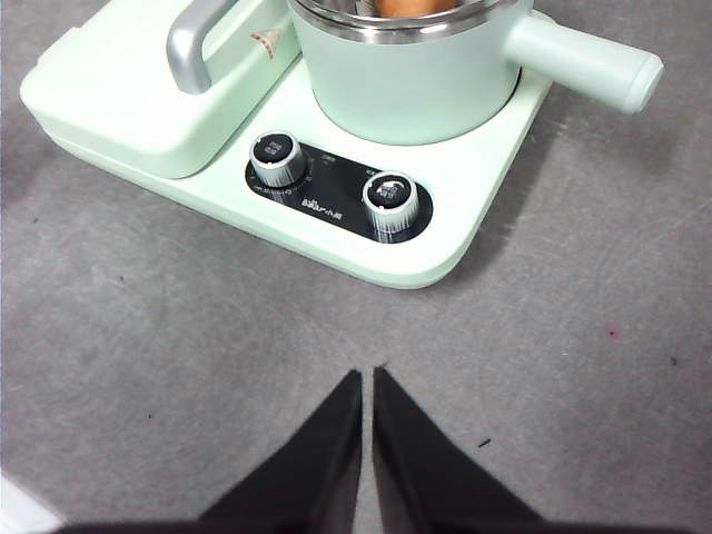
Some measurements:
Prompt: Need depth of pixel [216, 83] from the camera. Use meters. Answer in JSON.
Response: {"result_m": 0.344}

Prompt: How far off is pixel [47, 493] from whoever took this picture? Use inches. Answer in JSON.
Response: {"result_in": 12.3}

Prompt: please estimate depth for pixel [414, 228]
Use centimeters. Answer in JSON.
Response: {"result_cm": 30.8}

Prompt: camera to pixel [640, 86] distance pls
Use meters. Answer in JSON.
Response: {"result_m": 0.261}

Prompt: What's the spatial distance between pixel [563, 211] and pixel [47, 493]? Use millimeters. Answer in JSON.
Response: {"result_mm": 391}

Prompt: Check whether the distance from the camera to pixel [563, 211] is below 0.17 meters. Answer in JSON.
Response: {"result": false}

